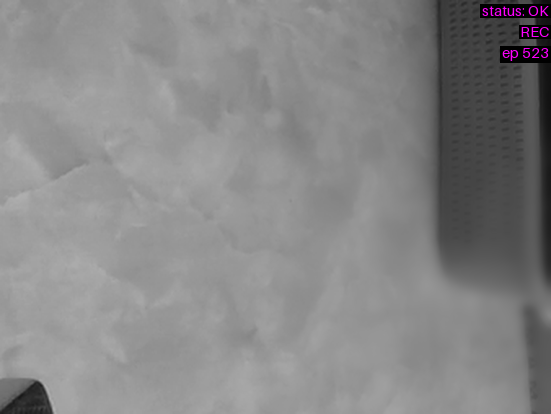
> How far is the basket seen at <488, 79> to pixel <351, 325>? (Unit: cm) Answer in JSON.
{"answer_cm": 22.5}
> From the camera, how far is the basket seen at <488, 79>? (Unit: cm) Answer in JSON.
{"answer_cm": 49.6}
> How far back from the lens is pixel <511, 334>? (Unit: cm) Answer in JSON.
{"answer_cm": 61.2}
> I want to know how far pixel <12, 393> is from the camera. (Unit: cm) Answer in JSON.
{"answer_cm": 8.8}
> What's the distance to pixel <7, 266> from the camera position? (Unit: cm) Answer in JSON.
{"answer_cm": 27.1}
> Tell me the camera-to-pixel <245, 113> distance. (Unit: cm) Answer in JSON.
{"answer_cm": 37.8}
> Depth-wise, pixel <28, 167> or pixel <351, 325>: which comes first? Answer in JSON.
{"answer": "pixel <28, 167>"}
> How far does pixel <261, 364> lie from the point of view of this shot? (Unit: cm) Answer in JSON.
{"answer_cm": 37.0}
